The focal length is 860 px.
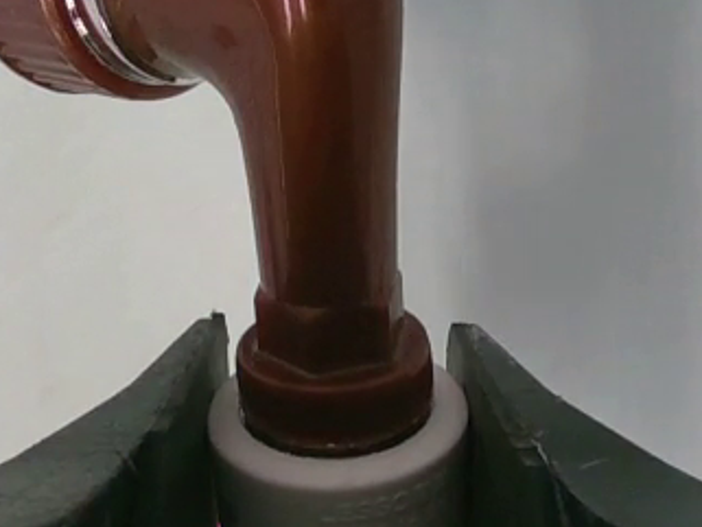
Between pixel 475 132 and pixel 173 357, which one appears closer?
pixel 173 357

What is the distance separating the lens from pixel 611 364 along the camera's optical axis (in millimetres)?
218

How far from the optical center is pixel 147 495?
77 millimetres

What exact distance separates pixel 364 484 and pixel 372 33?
5.3 cm

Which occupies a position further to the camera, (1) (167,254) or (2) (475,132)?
(1) (167,254)

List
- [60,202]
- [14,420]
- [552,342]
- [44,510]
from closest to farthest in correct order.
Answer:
[44,510]
[552,342]
[60,202]
[14,420]

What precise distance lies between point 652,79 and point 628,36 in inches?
0.49

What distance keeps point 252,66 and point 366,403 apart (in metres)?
0.04

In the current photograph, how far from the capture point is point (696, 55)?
0.20m

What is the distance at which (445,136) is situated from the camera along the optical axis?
0.23m

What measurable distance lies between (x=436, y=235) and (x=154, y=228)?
0.332 feet

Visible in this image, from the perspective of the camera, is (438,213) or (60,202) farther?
(60,202)

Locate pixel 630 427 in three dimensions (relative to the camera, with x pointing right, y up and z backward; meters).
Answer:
(0.071, -0.041, -0.217)

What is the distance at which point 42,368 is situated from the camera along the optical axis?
0.32 m

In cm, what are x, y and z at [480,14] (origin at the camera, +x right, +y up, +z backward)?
(3.4, 6.6, -22.5)

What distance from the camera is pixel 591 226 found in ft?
0.71

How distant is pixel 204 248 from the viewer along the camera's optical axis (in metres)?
0.28

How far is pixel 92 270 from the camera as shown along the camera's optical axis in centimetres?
30.0

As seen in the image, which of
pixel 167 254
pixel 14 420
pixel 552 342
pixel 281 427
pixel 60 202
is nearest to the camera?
pixel 281 427

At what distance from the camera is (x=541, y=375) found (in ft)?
0.74

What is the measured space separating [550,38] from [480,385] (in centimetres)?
13.3

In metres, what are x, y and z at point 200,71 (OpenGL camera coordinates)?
(-0.019, 0.024, -0.105)
